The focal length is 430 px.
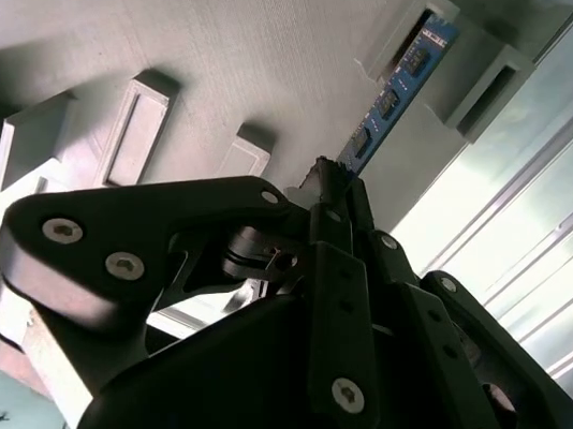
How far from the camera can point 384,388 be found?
0.08 m

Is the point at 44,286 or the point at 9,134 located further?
the point at 9,134

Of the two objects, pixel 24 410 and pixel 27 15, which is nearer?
pixel 27 15

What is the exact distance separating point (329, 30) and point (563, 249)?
0.17 metres

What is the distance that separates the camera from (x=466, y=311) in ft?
0.37

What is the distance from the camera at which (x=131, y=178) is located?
0.20 m

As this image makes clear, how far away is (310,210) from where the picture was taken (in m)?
0.13

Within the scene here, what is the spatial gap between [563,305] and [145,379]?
252 millimetres

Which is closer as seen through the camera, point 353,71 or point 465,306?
point 465,306

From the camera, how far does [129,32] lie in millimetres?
175

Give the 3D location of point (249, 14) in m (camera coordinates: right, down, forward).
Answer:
(-0.014, -0.078, 0.167)

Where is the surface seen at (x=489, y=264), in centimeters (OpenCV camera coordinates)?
(11.1, 2.7, 22.6)

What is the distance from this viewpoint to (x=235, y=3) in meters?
0.17

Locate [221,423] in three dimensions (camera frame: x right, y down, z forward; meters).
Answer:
(-0.009, 0.030, 0.060)

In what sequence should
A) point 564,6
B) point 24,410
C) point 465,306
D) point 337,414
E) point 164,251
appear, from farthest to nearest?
point 24,410, point 564,6, point 465,306, point 164,251, point 337,414

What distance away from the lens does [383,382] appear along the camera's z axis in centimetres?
8.0

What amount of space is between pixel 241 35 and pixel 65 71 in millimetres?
78

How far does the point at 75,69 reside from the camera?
184 mm

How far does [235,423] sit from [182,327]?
0.712 ft

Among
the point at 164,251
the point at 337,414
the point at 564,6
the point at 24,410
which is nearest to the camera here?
the point at 337,414

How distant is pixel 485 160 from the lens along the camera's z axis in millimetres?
197

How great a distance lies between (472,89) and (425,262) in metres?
0.10

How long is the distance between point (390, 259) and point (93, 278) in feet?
0.27
